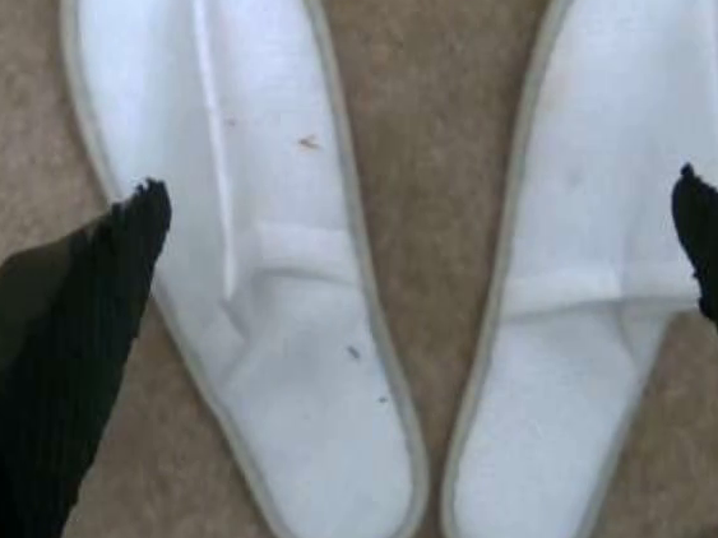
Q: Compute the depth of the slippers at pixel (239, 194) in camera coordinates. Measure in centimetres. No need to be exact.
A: I'd estimate 24 centimetres.
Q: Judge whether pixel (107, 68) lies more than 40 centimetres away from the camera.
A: No.
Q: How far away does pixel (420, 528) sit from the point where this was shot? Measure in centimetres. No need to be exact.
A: That's 33 centimetres.
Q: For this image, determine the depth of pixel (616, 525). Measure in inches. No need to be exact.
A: I'd estimate 14 inches.
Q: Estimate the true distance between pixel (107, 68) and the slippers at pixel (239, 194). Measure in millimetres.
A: Approximately 72 millimetres.
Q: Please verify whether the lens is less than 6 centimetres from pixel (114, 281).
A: No.
